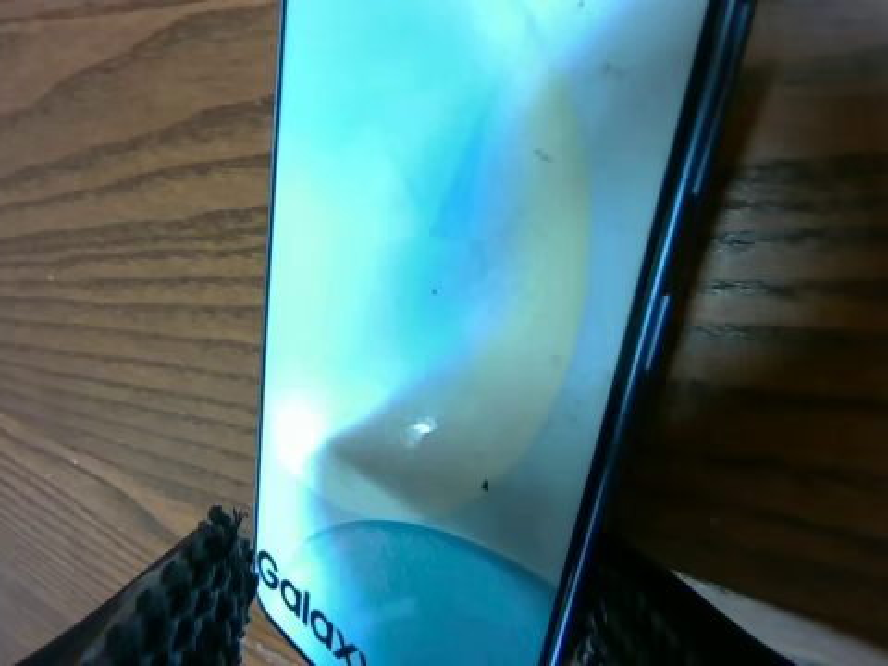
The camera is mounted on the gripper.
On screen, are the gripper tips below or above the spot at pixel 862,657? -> above
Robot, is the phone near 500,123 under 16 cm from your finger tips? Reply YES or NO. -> YES
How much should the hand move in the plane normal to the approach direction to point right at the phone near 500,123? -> right: 1.1 cm, up: 6.2 cm
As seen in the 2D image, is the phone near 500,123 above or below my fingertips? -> above
